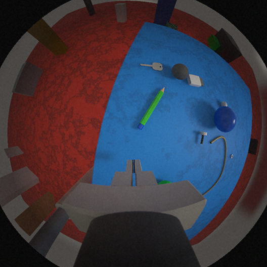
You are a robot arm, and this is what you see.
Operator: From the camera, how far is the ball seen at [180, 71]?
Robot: The depth is 14.6 centimetres.
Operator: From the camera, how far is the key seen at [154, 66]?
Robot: The depth is 17.6 centimetres.
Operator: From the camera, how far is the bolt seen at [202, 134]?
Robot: The depth is 17.4 centimetres.
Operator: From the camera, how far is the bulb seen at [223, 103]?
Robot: The depth is 16.7 centimetres.
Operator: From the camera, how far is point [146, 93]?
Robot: The depth is 18.3 centimetres.
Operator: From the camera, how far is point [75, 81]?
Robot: The depth is 95.2 centimetres.
